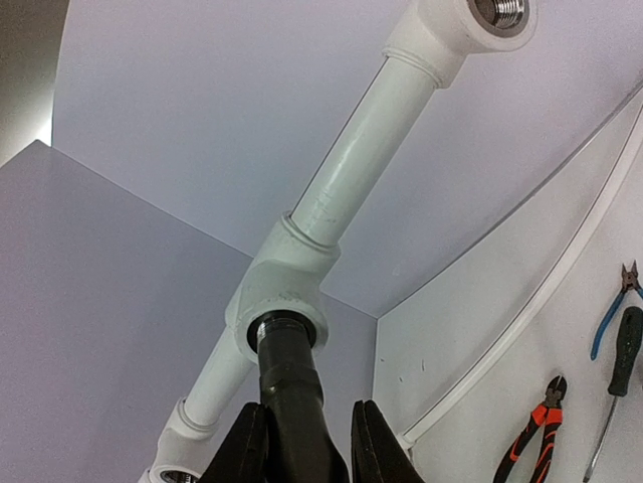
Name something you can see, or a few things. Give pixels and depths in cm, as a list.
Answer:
- tap (288, 367): 10.4 cm
- pipe socket (276, 282): 14.4 cm

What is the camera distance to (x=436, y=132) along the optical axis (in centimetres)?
52.1

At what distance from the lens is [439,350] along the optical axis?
1.887 feet

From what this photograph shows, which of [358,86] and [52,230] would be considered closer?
[358,86]

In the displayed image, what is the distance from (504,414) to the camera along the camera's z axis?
0.380 metres

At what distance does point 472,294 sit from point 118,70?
76.8 centimetres

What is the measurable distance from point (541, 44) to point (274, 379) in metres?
0.568

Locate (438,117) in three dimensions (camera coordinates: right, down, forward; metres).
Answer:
(0.198, -0.199, 0.503)

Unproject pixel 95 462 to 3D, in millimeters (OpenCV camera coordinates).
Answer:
(-325, 327, 370)

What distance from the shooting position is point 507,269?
20.26 inches

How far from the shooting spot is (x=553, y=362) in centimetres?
35.2

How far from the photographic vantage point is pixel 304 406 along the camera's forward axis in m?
0.087

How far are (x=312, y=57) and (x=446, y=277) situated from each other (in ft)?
1.574

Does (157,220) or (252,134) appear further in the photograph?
(157,220)

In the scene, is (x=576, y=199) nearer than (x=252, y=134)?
Yes

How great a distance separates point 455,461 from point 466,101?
0.544m

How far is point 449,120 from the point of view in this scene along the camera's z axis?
1.646 feet

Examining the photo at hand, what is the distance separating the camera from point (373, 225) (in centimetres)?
66.7
